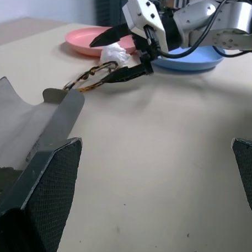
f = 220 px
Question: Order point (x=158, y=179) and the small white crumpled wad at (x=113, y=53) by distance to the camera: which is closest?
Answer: Point (x=158, y=179)

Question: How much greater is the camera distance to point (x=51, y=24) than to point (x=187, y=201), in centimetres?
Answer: 58.1 centimetres

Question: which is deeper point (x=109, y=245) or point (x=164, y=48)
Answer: Point (x=164, y=48)

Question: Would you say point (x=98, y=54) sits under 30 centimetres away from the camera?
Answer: No

